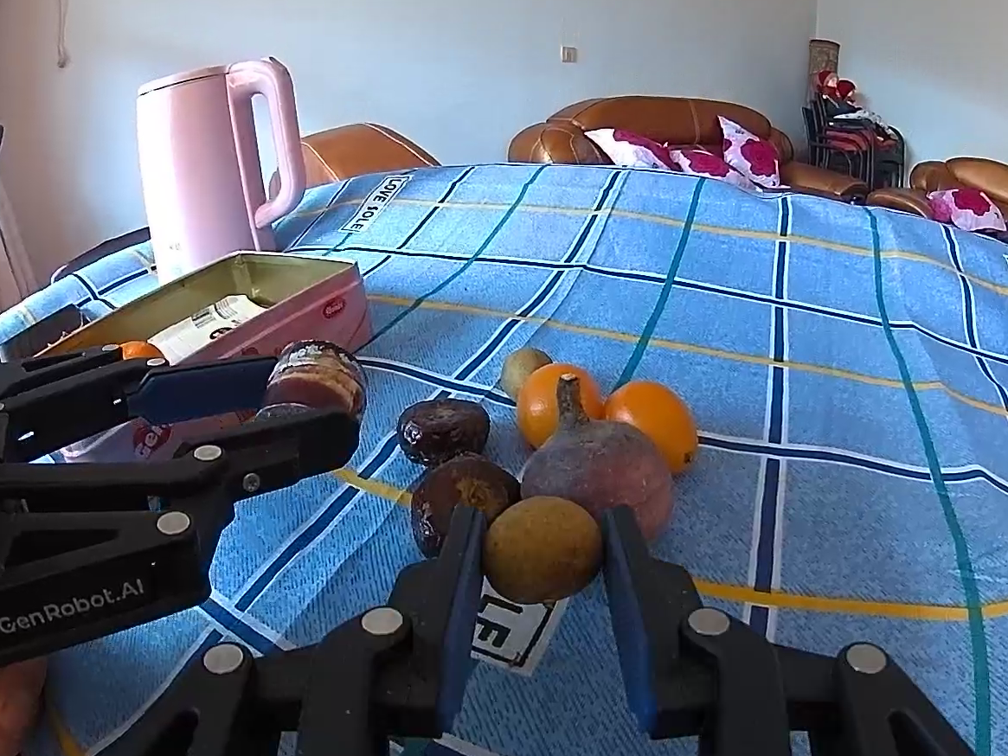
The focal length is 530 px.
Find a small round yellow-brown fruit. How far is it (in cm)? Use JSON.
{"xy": [543, 549], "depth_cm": 10.7}
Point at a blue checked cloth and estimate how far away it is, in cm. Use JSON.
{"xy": [889, 483], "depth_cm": 18.3}
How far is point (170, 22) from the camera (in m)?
1.441
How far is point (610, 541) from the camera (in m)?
0.105
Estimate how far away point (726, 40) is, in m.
2.935
